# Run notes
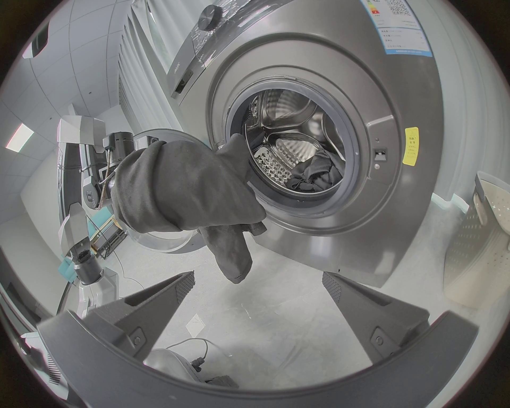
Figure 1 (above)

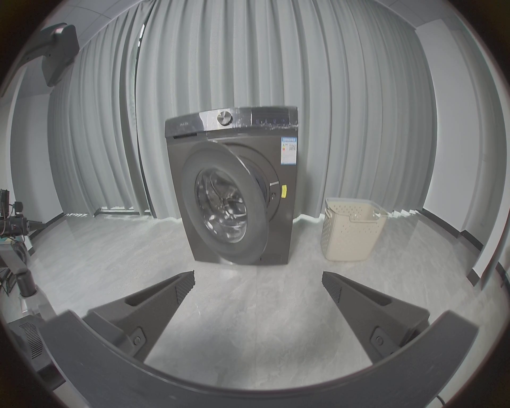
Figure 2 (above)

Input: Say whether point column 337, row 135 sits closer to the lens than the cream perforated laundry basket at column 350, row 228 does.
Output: no
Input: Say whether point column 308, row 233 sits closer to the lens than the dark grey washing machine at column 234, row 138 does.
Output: no
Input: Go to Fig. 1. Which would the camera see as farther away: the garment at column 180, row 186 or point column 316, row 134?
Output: point column 316, row 134
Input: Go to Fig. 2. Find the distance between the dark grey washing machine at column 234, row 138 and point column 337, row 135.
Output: 965 mm
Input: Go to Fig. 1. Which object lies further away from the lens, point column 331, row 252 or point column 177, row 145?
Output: point column 331, row 252
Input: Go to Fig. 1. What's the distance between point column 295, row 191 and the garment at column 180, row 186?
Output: 363 mm
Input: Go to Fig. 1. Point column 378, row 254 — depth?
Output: 253 mm
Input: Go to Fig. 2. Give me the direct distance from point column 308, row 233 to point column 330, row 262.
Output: 346 mm
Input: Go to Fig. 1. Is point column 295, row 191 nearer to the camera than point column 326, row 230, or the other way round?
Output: point column 326, row 230
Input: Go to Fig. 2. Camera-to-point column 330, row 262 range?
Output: 792 mm
